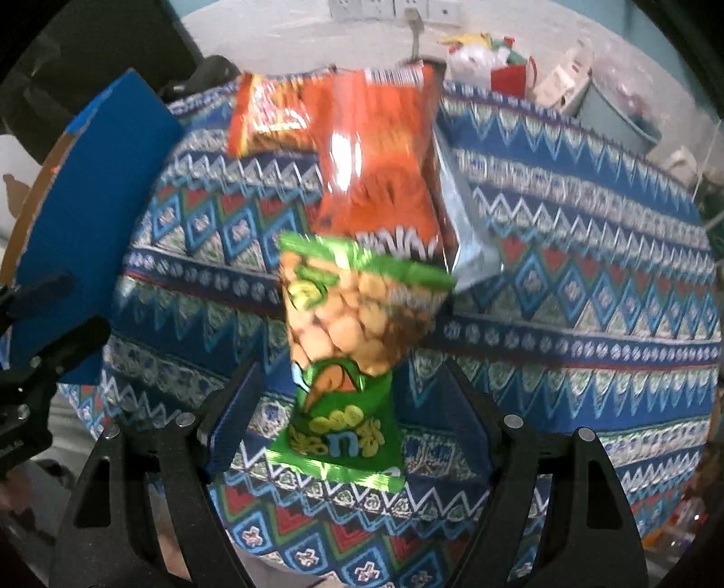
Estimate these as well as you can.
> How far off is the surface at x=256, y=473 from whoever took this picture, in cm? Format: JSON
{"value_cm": 14.2}
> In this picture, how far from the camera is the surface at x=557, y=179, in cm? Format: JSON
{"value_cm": 16.7}
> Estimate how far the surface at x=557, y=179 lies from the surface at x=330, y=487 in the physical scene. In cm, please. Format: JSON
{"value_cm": 27.8}
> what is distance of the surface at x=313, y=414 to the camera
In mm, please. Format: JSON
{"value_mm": 106}
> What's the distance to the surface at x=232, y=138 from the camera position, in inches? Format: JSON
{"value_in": 7.5}
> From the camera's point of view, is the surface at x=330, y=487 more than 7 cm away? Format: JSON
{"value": true}
